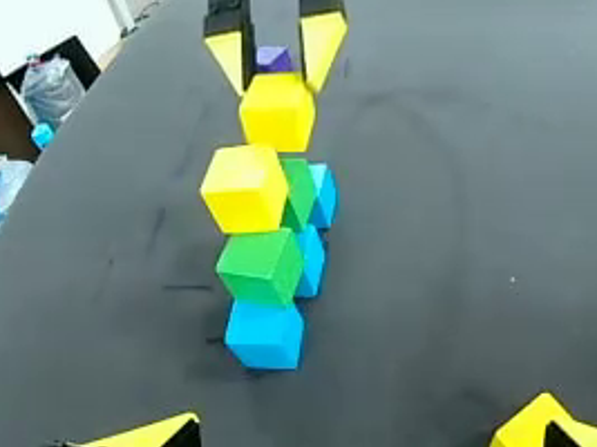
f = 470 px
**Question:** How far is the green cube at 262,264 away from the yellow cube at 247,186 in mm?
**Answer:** 37 mm

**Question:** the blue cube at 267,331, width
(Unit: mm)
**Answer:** 37 mm

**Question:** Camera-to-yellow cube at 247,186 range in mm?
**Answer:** 203 mm

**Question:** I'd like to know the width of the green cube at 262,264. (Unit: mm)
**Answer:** 41 mm

